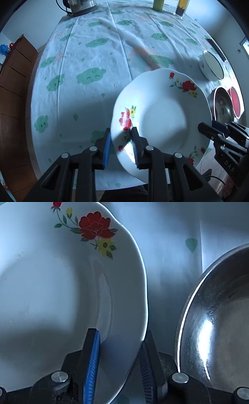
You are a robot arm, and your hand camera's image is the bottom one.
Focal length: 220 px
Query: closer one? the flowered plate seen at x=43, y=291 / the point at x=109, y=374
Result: the point at x=109, y=374
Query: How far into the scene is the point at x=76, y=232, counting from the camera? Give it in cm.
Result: about 14.6 cm
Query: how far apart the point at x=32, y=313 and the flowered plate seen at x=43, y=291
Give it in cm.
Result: about 1.9 cm
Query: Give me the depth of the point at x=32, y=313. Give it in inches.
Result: about 5.9 in
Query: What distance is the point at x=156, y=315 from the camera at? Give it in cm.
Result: about 17.4 cm
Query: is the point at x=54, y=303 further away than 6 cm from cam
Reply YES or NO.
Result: YES
